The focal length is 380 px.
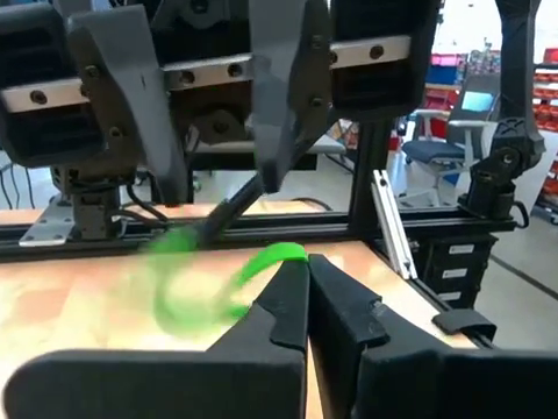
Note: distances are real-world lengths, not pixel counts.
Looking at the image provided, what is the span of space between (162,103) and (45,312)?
0.322 m

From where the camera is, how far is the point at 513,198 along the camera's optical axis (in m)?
0.606

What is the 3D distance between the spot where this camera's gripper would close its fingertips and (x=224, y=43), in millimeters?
104

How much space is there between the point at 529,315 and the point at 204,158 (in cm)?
176.0

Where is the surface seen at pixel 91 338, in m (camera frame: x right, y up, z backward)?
(-0.163, -0.112, -0.321)

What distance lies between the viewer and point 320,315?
0.083 meters

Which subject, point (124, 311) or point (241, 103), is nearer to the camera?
point (241, 103)

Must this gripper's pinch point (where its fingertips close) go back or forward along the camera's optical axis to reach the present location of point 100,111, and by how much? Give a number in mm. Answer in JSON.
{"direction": "forward", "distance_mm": 34}

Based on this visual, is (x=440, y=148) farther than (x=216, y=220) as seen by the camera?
Yes

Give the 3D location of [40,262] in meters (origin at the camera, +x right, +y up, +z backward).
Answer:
(-0.281, -0.062, -0.433)

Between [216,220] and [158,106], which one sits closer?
[158,106]

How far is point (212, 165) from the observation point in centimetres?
80.9

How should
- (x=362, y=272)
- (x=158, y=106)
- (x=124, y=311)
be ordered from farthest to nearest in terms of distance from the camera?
(x=362, y=272)
(x=124, y=311)
(x=158, y=106)

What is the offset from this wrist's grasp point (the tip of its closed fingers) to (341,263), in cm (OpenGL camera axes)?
(7.1, -4.9, -37.1)

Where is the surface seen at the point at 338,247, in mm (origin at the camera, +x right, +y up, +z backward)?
(83, -52, -524)

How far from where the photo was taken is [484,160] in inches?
23.71

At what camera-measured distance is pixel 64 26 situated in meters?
0.140

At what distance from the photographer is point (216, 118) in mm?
172

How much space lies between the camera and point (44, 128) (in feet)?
0.524

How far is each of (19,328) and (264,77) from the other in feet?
1.114

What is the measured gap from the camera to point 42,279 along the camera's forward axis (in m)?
0.400

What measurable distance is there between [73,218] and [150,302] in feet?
0.531

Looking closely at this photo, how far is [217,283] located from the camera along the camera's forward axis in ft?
1.375

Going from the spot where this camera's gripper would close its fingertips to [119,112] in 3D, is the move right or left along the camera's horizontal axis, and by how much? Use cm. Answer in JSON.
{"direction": "left", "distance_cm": 6.9}

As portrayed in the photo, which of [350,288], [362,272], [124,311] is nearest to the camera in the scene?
[350,288]

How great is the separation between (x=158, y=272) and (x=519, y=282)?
221.8 centimetres

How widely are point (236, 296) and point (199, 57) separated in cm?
28.6
